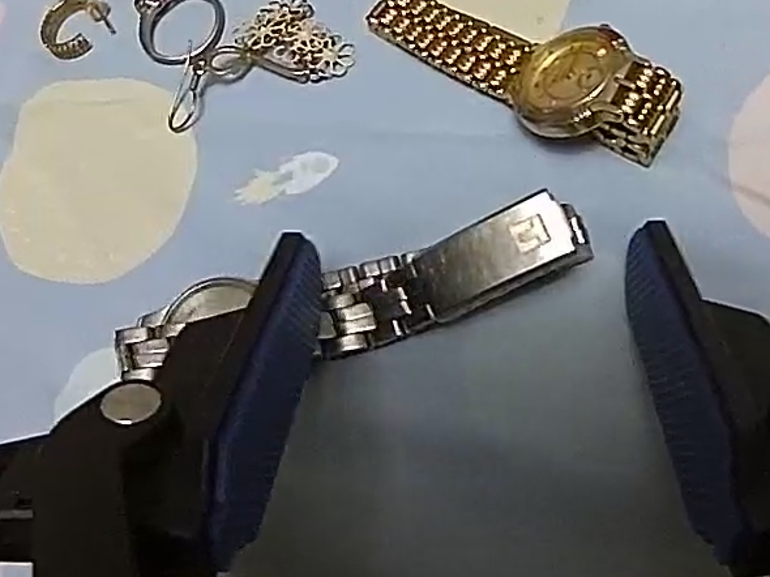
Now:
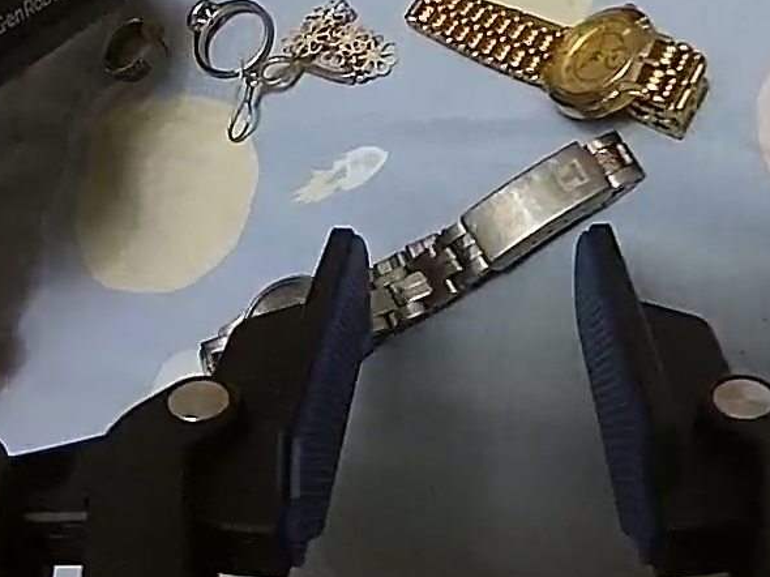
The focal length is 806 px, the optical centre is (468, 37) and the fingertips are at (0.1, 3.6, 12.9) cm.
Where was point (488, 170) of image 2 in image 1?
[445, 186]
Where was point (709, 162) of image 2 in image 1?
[676, 193]
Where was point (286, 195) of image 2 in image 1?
[226, 192]
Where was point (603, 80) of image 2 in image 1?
[574, 99]
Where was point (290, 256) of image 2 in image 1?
[225, 256]
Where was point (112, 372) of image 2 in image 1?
[24, 361]
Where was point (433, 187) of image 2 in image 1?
[385, 199]
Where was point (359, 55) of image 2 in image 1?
[314, 53]
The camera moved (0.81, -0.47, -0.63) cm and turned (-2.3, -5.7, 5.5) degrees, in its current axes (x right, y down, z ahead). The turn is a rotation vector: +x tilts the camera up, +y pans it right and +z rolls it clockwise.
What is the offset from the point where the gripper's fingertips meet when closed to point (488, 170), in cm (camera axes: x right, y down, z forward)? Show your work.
Match in image 1: (445, 186)
Lens distortion: small
Without the rotation = (445, 186) rotated by (2.3, 5.7, -5.5) degrees = (538, 151)
Disparity in x = 538 - 488 = 50 px
Pixels from centre = 538 - 468 = 70 px
Depth = (focal length × move right - pixels from centre × move ahead) / disparity = (806 × 0.81 - 70 × (-0.63)) / 50 = (652.86 - (-44.1)) / 50 = 696.96 / 50 = 13.9 cm
Right of the camera = (x - centre x) × depth / focal length = (488 - 468) × 13.9 / 806 = 0.3 cm
Down from the camera = (y - centre y) × depth / focal length = (170 - 37) × 13.9 / 806 = 2.3 cm
From the fingertips = (right, down, depth) - fingertips = (0.3, 2.3, 13.9) - (0.1, 3.6, 12.9) = (0.2, -1.3, 1.0) cm
Is that point where the fingertips would close? maybe
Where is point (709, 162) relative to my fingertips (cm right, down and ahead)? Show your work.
Match in image 1: (676, 193)
Lens distortion: small
Without the rotation = (676, 193) rotated by (2.3, 5.7, -5.5) degrees = (775, 139)
Disparity in x = 775 - 709 = 66 px
Pixels from centre = 775 - 468 = 307 px
Depth = (focal length × move right - pixels from centre × move ahead) / disparity = (806 × 0.81 - 307 × (-0.63)) / 66 = (652.86 - (-193.41)) / 66 = 846.27 / 66 = 12.8 cm
Right of the camera ≈ 4.0 cm
Down from the camera ≈ 2.1 cm
From the fingertips = (right, down, depth) - fingertips = (4.0, 2.1, 12.8) - (0.1, 3.6, 12.9) = (3.9, -1.5, -0.1) cm
Is that point where the fingertips would close? maybe
